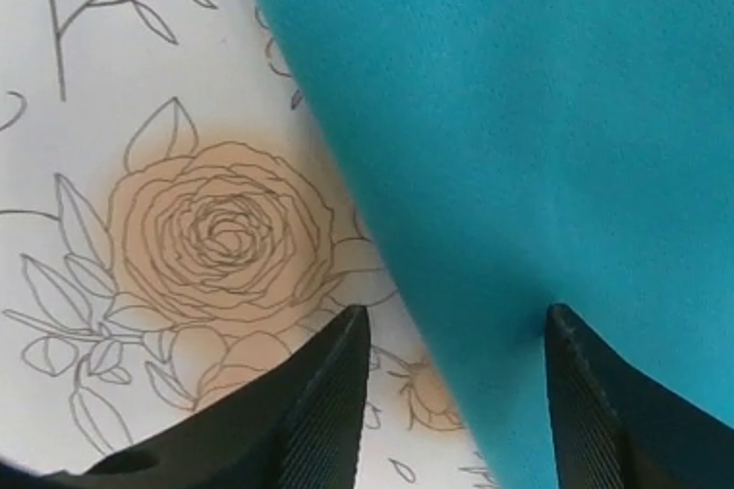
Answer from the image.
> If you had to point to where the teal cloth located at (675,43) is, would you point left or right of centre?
right
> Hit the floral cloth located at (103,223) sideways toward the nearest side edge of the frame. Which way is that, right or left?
left
